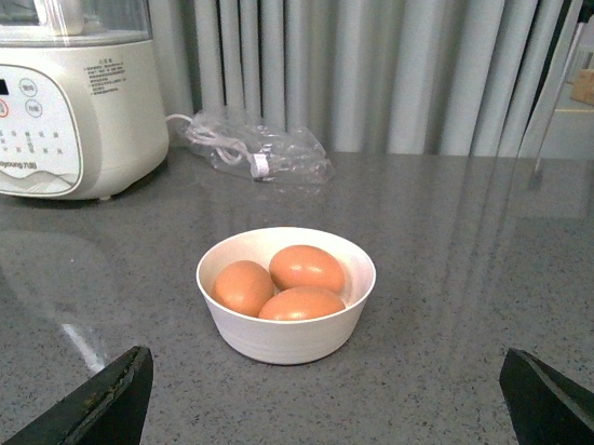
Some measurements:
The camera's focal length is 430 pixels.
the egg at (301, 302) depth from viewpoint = 0.26 meters
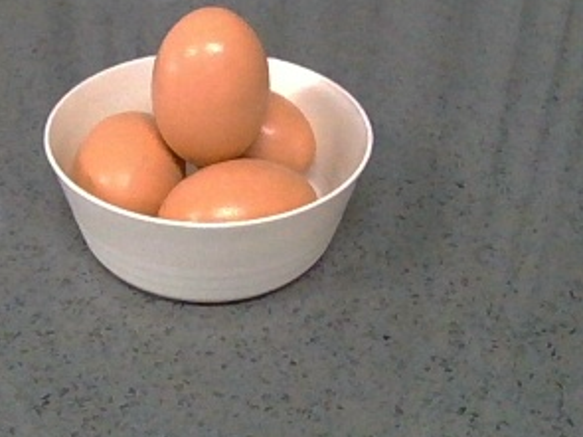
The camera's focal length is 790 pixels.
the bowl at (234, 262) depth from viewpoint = 0.25 meters
